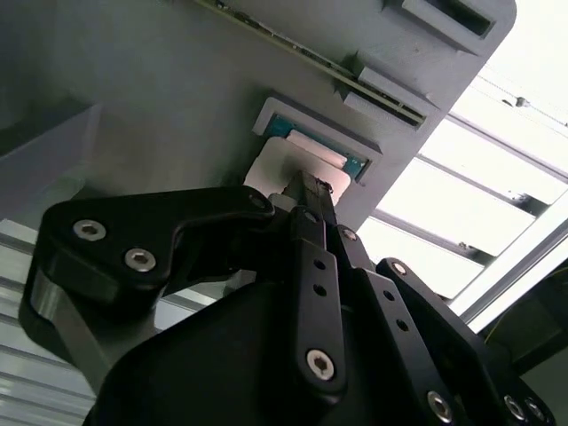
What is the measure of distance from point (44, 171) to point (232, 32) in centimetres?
9.5

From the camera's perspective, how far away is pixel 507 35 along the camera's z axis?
137 millimetres

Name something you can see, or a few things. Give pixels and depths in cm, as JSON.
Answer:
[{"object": "pale cpu", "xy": [271, 174], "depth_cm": 16.0}]

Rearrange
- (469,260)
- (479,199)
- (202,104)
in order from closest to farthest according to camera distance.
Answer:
(202,104), (479,199), (469,260)

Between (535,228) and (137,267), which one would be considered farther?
(535,228)

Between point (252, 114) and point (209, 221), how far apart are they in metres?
0.081

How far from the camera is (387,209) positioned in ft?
0.625

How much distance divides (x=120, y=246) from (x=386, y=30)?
128mm

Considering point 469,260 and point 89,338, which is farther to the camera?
point 469,260

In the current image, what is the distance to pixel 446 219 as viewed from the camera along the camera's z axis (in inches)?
7.65

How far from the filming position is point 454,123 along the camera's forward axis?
16.6cm

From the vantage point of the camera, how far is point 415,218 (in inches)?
7.66

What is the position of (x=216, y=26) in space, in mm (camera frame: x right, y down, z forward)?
(-27, -75, 141)

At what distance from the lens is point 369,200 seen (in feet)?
0.593

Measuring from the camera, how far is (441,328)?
0.318ft

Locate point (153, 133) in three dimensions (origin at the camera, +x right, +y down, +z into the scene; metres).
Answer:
(-0.061, -0.037, 0.167)

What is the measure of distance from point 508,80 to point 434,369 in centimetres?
14.1

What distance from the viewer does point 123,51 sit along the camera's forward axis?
14.8 centimetres
